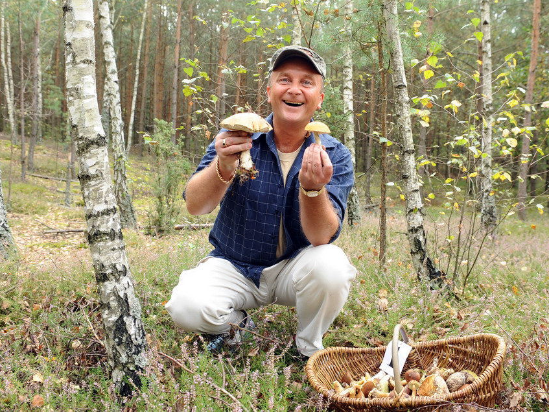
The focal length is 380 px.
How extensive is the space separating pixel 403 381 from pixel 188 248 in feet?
10.4

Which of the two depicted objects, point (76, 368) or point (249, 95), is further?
point (249, 95)

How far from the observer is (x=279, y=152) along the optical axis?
2.68 meters

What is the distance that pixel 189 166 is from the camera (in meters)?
8.16

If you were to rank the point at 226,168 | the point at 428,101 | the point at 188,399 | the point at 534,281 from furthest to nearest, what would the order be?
the point at 534,281
the point at 428,101
the point at 226,168
the point at 188,399

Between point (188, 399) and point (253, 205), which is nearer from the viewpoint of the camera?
point (188, 399)

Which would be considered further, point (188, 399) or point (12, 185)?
point (12, 185)

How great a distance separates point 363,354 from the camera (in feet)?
8.05

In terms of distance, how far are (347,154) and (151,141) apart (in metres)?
3.77

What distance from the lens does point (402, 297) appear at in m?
3.14

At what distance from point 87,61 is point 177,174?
17.9 ft

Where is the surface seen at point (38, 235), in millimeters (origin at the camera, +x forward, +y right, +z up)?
(7552, -4625, -573)

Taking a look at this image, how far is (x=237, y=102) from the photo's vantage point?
220 inches

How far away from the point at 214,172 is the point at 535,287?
3954 millimetres

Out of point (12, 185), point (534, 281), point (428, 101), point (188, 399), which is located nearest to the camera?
point (188, 399)

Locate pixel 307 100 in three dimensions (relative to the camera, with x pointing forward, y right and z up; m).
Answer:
(2.47, 0.22, 0.69)

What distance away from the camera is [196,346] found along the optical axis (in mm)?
2522

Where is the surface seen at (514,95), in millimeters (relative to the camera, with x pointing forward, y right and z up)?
(3753, 2445, 1126)

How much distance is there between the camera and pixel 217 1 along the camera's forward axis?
1832 centimetres

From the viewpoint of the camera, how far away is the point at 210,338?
109 inches

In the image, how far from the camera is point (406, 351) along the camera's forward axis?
88.2 inches

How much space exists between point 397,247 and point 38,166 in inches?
664

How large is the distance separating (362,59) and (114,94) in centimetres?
489
